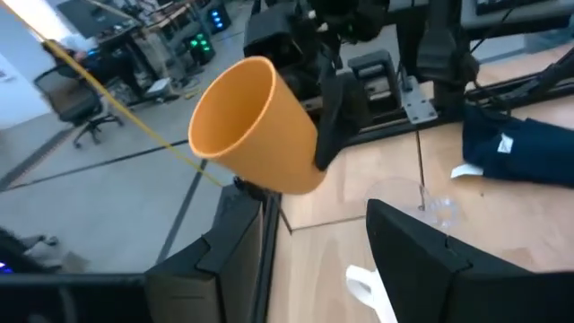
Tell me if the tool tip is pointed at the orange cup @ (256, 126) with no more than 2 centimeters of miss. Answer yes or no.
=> No.
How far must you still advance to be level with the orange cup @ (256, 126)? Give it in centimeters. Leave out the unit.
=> 6.4
